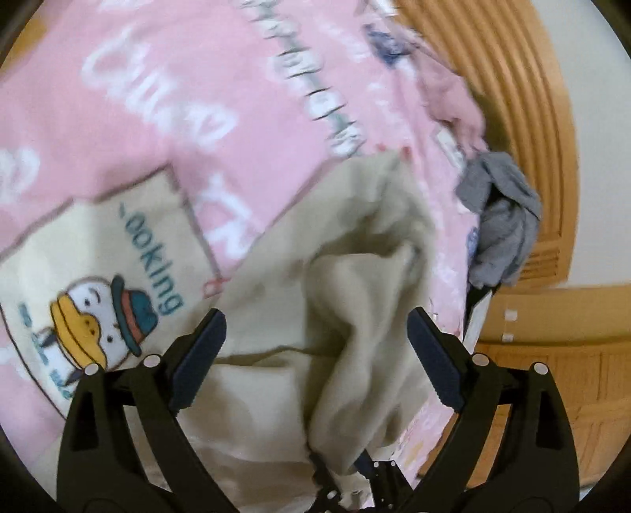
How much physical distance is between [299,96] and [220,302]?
0.651 feet

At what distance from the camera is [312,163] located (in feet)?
0.694

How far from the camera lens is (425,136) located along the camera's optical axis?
15.56 inches

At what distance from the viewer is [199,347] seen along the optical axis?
0.081 meters

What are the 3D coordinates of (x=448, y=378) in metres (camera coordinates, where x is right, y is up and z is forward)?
(0.049, -0.049, 0.068)

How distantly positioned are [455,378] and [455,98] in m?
0.496

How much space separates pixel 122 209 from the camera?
0.106 m

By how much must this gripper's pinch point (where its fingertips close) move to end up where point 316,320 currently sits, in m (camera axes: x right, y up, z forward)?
(0.000, -0.030, 0.069)

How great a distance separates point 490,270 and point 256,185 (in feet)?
2.231

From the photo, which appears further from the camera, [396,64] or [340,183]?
[396,64]

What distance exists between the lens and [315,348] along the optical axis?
19.8cm

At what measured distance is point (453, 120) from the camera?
0.376 meters

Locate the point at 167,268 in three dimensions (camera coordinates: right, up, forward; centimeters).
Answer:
(-9.2, -1.4, 12.7)

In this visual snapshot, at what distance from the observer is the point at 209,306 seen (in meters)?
0.145

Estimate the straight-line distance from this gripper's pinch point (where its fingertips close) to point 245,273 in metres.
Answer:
0.061

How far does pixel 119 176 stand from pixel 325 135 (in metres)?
0.189

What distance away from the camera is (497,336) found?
120.9 centimetres

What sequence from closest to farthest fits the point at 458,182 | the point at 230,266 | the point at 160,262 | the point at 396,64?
the point at 160,262
the point at 230,266
the point at 396,64
the point at 458,182

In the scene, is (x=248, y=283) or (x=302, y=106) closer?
(x=248, y=283)

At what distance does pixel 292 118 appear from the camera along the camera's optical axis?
19.6 cm

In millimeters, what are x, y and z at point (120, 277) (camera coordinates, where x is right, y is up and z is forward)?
(-115, -19, 105)

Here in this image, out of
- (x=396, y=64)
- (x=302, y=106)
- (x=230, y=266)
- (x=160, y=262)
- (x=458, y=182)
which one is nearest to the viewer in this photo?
(x=160, y=262)

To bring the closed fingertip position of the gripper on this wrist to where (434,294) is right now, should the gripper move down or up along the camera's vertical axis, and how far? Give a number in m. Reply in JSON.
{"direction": "down", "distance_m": 0.068}

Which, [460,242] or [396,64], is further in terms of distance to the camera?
[460,242]

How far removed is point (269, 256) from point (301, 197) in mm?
59

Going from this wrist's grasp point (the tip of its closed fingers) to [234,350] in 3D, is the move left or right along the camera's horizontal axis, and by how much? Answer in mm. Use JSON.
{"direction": "left", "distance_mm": 60}

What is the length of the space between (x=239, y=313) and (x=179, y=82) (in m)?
0.175
